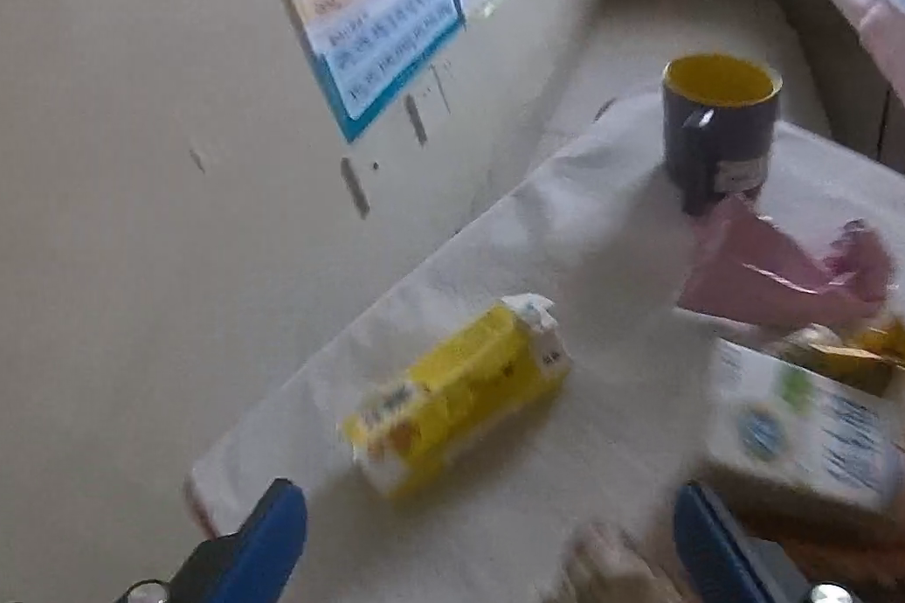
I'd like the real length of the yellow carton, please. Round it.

about 12 cm

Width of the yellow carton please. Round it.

about 5 cm

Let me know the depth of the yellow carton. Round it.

about 26 cm

